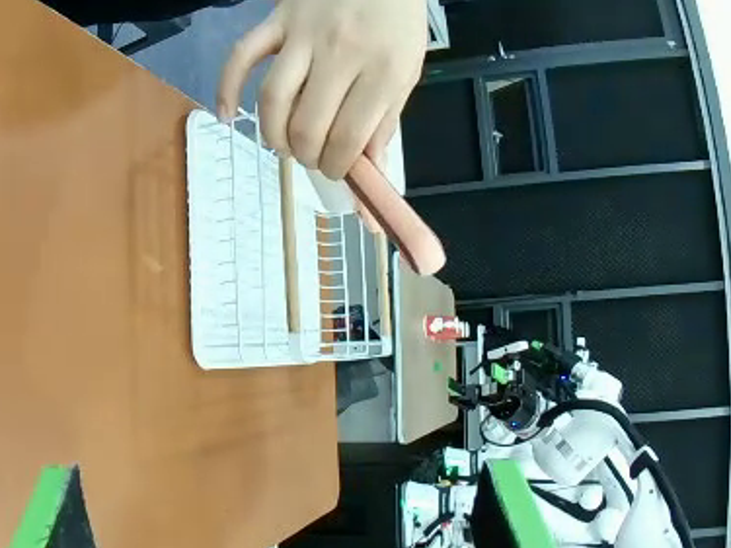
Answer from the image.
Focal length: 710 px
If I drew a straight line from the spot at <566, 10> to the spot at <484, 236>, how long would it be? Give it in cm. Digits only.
195.7
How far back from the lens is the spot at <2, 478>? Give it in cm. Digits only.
47.6
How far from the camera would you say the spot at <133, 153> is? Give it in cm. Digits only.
70.1
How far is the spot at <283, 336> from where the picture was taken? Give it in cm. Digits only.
106.6
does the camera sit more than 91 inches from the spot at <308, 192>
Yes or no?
No
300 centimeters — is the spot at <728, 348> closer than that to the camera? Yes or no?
No
